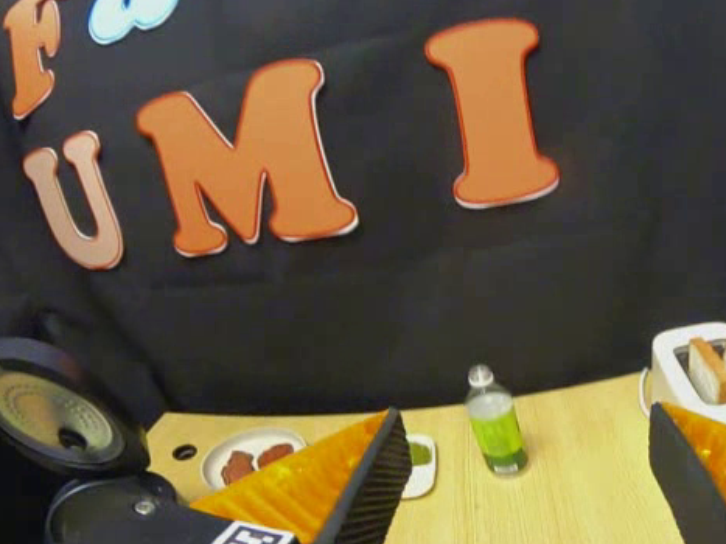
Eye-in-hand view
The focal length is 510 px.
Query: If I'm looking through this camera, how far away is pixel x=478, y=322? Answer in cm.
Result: 81.9
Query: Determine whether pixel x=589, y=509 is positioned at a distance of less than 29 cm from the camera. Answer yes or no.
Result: no
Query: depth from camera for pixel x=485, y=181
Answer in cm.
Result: 71.5
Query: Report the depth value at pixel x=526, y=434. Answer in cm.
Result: 71.3
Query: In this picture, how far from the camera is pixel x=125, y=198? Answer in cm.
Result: 89.9
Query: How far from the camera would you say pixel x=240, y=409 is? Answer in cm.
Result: 106.2
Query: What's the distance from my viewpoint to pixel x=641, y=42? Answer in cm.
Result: 57.4
